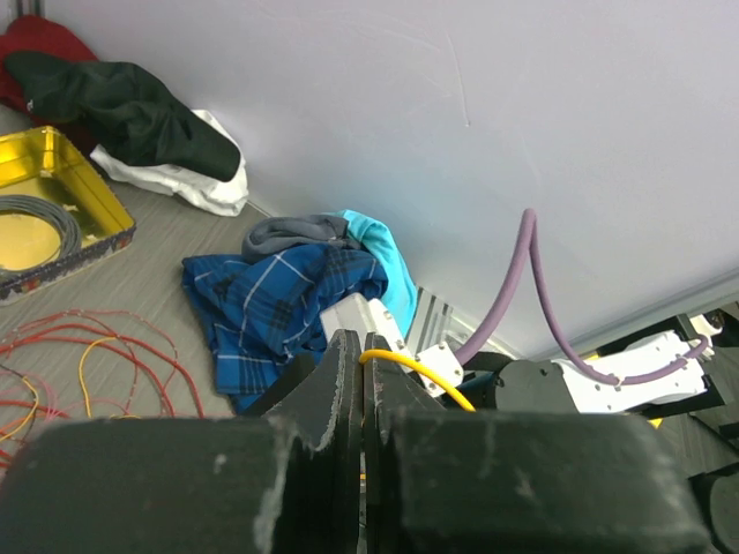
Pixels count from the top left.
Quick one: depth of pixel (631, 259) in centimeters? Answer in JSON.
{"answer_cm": 66.1}
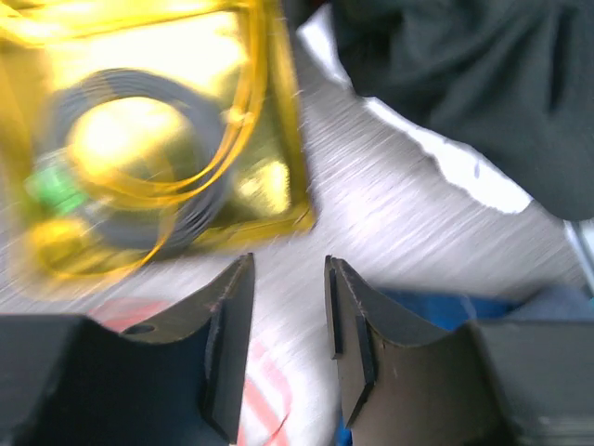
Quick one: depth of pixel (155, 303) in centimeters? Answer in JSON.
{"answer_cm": 26.9}
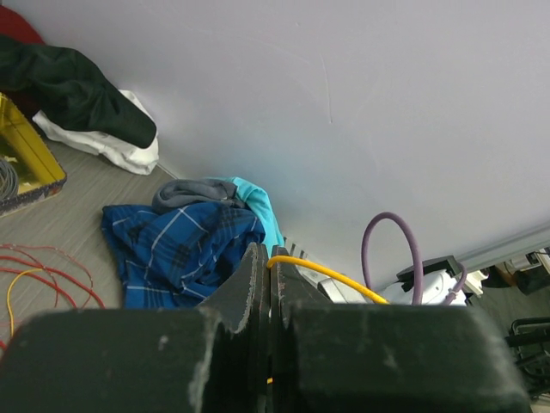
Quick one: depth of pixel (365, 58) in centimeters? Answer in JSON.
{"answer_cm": 51.2}
